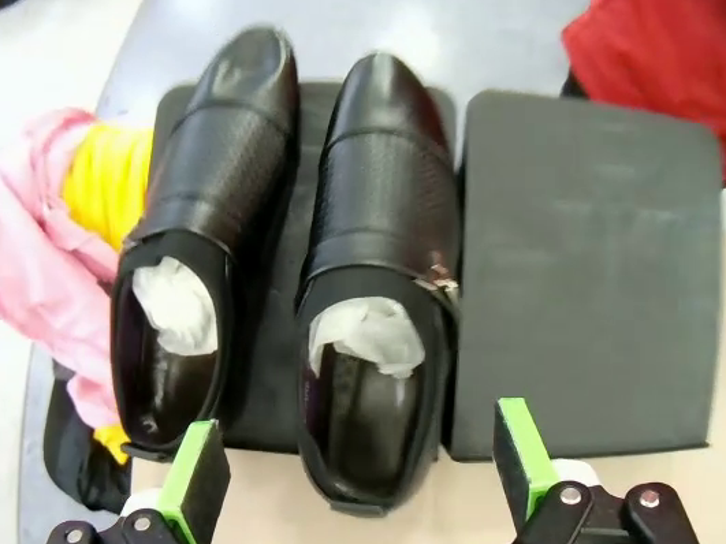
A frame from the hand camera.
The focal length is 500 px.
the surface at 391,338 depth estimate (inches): 9.2
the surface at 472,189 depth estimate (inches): 12.4
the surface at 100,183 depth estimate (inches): 24.4
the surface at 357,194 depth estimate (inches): 10.0
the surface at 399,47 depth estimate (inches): 63.6
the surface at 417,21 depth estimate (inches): 65.2
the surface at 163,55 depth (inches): 64.6
